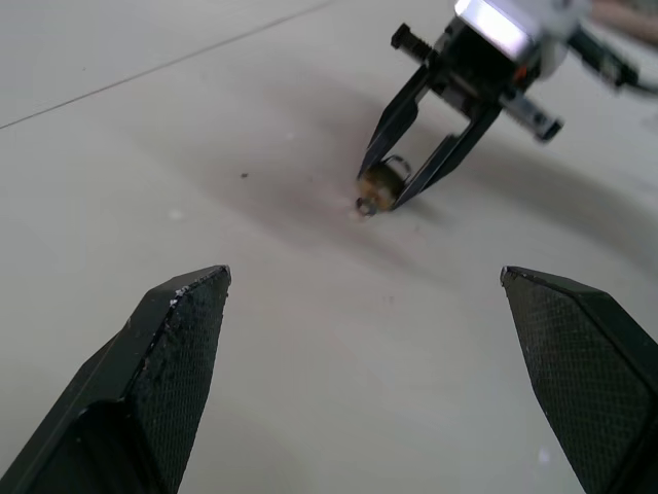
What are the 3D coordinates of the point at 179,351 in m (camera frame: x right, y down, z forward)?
(-0.026, 0.018, 0.071)

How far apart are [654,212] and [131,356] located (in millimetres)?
358

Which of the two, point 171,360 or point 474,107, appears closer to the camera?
point 171,360

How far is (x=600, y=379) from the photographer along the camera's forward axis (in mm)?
66

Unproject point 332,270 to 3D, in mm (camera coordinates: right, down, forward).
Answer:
(1, 10, 195)

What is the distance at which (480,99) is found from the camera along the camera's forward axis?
195 mm

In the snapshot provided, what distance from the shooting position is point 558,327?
78 millimetres

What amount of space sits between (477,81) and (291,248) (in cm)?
11.7

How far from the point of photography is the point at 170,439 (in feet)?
0.22

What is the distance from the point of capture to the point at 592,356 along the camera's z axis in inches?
2.69

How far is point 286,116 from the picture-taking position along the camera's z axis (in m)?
0.26

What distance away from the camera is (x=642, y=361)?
61 mm

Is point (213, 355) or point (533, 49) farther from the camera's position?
point (533, 49)

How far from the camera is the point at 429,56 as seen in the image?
0.20 meters

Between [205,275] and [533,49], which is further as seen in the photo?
[533,49]

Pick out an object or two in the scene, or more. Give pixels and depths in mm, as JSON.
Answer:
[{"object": "padlock", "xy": [382, 185], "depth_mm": 219}]

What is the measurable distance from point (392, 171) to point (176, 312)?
0.17 metres

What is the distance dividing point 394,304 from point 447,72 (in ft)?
0.38
